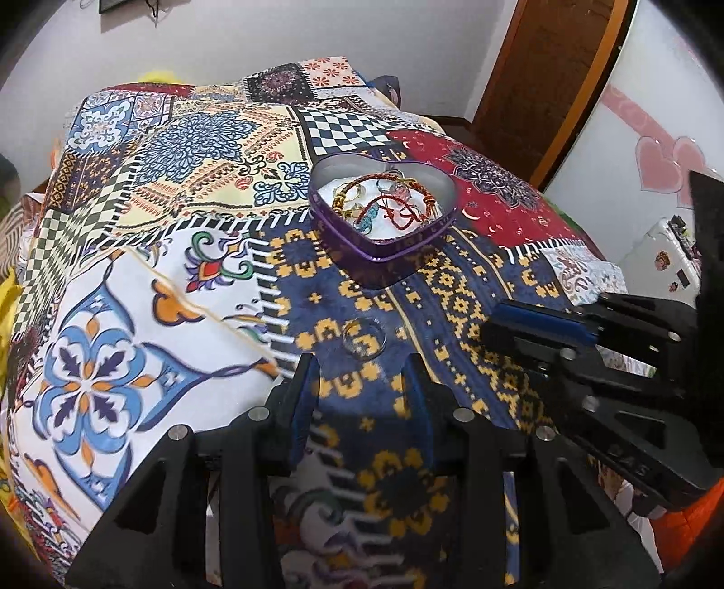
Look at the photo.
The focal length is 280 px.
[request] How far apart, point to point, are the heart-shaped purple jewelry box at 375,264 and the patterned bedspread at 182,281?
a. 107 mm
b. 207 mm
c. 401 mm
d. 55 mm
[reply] a.
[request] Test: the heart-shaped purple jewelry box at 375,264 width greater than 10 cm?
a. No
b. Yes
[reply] a.
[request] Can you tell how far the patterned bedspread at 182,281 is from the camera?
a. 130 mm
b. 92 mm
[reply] a.
